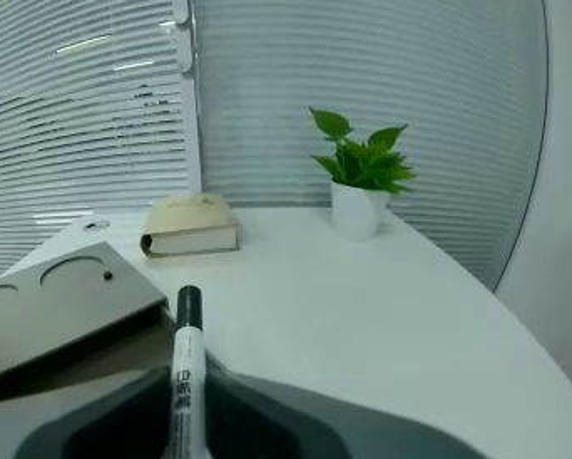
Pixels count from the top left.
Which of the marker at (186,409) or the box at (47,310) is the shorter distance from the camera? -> The marker, it seems.
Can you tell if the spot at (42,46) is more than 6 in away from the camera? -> yes
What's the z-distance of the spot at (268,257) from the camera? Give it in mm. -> Estimated at 394 mm.
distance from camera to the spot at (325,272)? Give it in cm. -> Looks like 36.5 cm.
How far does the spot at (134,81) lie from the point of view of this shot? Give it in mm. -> I'd estimate 454 mm.
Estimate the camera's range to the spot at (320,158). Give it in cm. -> The depth is 45.9 cm.
